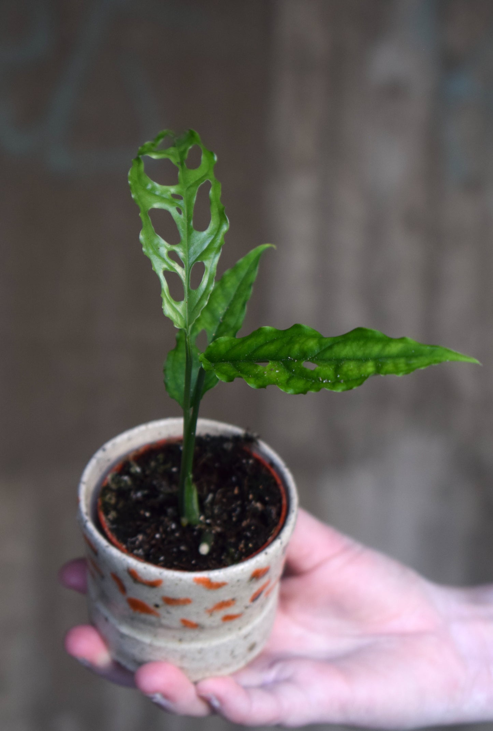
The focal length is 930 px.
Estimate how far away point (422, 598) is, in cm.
39.3
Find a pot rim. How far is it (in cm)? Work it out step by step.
Location: (107, 465)
Edge pixels: (80, 485), (295, 501)
Apparent size = sqrt((295 - 80)^2 + (501 - 485)^2) = 216 px
Real size: about 7.8 cm
Distance from the camera = focal length * real size / apparent size = 930 * 7.8 / 216 = 33.6 cm
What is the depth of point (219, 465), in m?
0.34
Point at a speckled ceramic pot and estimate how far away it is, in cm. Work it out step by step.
Location: (175, 596)
Edge pixels: (113, 438), (225, 673)
Apparent size = sqrt((225 - 113)^2 + (673 - 438)^2) = 260 px
Real size: about 9.0 cm
Distance from the camera = focal length * real size / apparent size = 930 * 9.0 / 260 = 32.2 cm
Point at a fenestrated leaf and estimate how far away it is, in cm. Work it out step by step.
Location: (317, 351)
Edge pixels: (201, 359), (475, 359)
Apparent size = 475 - 201 = 274 px
Real size: about 7.8 cm
Distance from the camera = focal length * real size / apparent size = 930 * 7.8 / 274 = 26.5 cm
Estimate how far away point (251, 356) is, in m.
0.27
